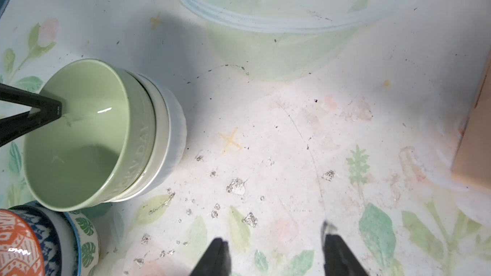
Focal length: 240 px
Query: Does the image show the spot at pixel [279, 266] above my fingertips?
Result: No
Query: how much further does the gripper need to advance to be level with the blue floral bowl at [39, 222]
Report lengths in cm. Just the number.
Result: 10
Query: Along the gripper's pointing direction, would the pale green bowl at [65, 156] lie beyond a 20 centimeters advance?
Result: No
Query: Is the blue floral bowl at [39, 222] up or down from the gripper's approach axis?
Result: down
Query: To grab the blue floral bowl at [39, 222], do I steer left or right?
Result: left
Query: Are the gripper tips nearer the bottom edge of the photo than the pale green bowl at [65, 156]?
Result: Yes
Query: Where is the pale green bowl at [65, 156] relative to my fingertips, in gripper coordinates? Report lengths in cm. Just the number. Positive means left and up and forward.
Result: [19, -5, 12]
